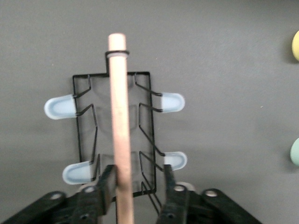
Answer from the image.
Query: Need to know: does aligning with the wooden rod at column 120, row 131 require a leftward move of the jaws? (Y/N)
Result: Y
